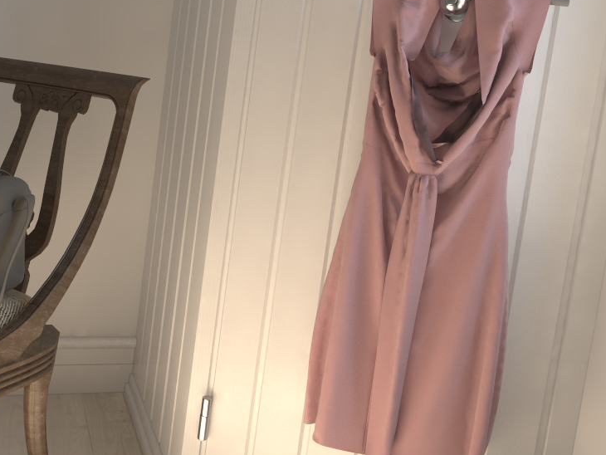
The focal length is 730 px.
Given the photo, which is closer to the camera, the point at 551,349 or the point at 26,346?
the point at 26,346

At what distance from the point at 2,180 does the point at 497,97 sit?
0.84 metres

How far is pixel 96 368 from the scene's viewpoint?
6.73ft

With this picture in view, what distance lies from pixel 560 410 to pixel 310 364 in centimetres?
47

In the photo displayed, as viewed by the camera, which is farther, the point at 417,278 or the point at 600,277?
the point at 600,277

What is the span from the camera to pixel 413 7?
3.82 feet

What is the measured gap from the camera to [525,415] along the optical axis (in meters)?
1.37

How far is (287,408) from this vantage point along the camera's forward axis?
143cm

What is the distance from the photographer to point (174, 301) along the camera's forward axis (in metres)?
1.68

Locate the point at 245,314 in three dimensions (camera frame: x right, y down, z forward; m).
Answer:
(-0.11, 0.17, 1.44)

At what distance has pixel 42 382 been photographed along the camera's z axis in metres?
1.41

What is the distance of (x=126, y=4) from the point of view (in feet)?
6.12

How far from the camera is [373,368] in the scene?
1303mm

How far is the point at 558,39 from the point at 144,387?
1323 mm

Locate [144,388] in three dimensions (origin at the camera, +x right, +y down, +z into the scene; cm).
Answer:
(-41, 41, 193)

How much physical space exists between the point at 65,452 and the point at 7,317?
630mm

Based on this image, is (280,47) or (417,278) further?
(280,47)

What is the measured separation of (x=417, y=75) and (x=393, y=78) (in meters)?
0.07

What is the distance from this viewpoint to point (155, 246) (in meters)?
1.92

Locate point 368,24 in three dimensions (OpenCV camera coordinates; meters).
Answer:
(0.12, -0.36, 1.27)

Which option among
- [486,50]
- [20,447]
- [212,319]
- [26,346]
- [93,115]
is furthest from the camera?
[93,115]

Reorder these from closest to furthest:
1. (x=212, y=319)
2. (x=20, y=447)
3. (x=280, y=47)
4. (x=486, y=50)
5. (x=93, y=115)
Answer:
(x=486, y=50) → (x=280, y=47) → (x=212, y=319) → (x=20, y=447) → (x=93, y=115)

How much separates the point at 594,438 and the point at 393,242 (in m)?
0.53
